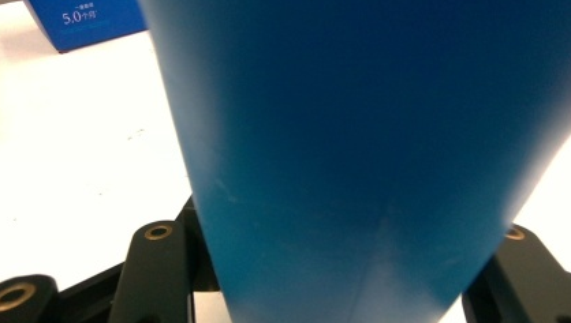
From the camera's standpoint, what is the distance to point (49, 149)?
0.214 metres

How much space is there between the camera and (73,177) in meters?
0.195

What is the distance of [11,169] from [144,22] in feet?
0.774

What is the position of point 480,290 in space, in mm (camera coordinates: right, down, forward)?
(47, 31, 71)

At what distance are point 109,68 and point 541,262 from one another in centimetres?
35.0

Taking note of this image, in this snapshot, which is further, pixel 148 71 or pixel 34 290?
pixel 148 71

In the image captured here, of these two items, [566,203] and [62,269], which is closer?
[62,269]

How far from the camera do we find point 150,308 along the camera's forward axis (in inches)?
2.14

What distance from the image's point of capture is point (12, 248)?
159mm

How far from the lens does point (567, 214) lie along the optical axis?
0.576 ft

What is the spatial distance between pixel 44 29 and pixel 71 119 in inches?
5.58

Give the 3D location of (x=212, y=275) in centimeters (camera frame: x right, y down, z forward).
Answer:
(-2.1, 3.2, 8.3)

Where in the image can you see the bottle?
(351, 135)

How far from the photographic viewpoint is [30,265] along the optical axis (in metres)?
0.152

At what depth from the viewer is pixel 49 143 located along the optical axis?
218 mm

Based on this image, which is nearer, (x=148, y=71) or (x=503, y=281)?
(x=503, y=281)

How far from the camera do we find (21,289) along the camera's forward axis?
0.203ft

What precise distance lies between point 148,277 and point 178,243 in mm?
13
